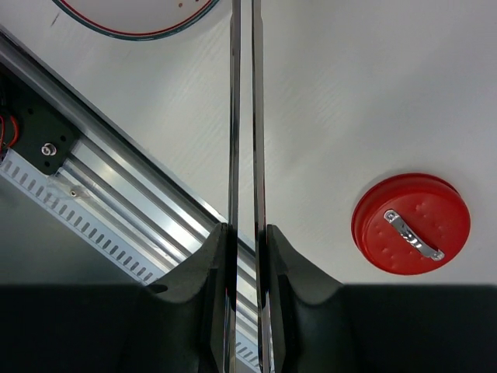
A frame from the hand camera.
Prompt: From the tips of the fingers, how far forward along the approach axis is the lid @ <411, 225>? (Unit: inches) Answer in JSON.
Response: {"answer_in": 3.1}

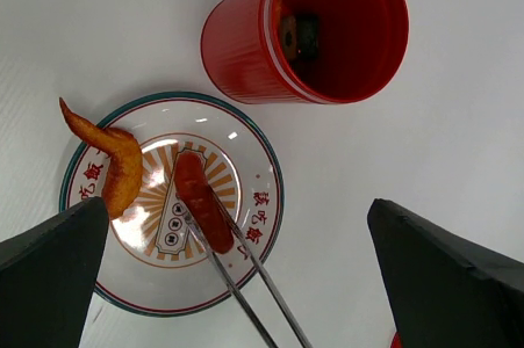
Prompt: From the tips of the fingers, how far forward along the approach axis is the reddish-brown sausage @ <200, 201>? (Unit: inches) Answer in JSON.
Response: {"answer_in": 5.5}

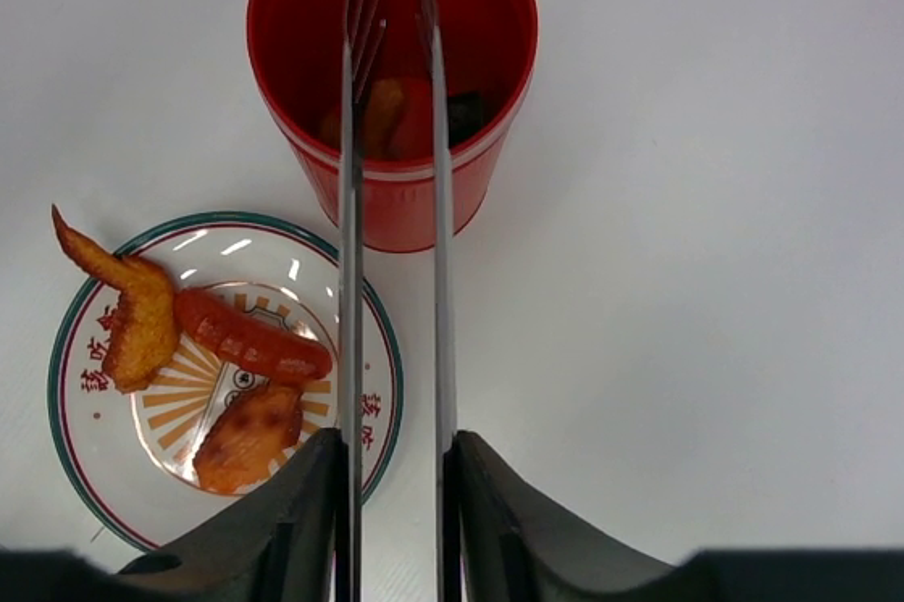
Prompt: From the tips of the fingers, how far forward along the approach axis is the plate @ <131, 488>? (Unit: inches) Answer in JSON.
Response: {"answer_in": 3.8}

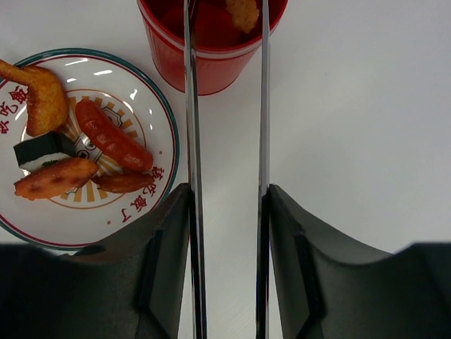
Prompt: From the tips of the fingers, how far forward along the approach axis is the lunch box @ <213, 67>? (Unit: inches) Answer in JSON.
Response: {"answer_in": 4.9}

